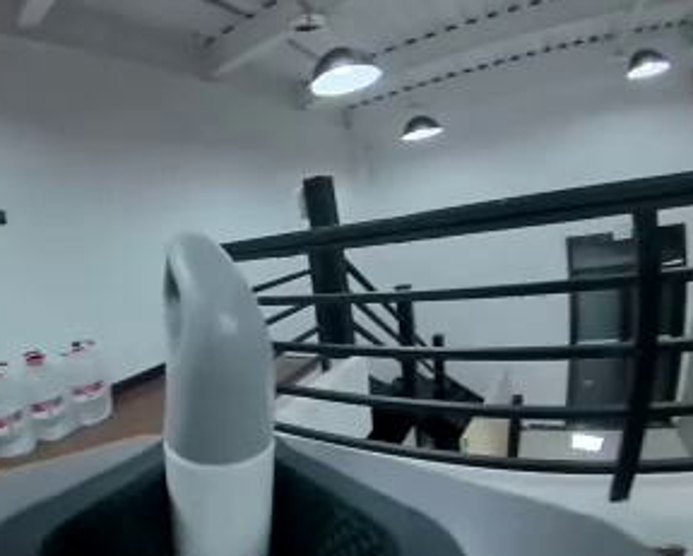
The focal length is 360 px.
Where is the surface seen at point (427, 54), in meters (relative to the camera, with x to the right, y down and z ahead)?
(1.142, -2.728, 4.242)

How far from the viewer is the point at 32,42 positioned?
156.5cm

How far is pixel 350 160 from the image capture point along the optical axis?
6.449m

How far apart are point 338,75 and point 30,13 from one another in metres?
2.188

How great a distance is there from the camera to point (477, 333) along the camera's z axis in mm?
6340

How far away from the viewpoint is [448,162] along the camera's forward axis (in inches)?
240.33

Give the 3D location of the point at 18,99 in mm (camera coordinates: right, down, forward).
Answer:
(-2033, -1176, 1538)

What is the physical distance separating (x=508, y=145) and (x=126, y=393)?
615.3 centimetres

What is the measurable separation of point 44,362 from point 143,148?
6.049 feet

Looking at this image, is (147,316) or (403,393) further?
(403,393)

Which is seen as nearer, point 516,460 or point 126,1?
point 516,460

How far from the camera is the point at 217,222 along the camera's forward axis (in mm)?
3319

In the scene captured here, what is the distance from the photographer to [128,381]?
92.92 inches

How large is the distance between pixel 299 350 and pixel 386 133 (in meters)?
5.841

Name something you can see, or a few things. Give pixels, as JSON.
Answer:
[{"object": "grey curved end cap", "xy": [210, 326]}]

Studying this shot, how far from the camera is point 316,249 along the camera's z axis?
48.85 inches

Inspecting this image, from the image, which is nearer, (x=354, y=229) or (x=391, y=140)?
(x=354, y=229)

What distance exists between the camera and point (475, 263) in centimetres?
621.2
